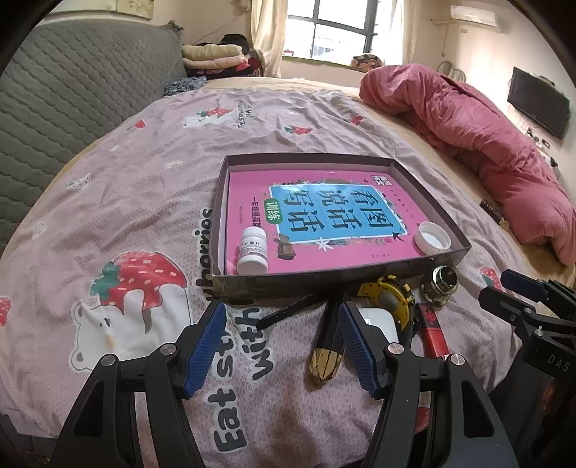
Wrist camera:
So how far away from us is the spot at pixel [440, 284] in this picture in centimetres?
19.0 centimeters

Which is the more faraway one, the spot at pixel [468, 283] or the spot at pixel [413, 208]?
the spot at pixel [413, 208]

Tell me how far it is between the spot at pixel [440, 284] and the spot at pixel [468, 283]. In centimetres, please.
7.5 centimeters

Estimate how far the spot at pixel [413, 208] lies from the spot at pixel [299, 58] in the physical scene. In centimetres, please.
287.2 centimeters

